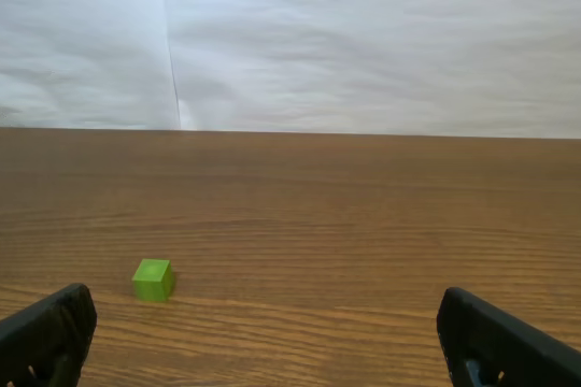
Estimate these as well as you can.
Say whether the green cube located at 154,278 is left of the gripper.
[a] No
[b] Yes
b
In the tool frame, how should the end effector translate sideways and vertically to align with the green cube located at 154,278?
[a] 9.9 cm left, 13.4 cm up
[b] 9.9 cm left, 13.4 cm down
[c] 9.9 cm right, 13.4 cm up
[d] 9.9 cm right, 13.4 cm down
b
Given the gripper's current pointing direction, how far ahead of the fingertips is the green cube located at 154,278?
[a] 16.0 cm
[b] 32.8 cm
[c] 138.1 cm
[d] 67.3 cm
a
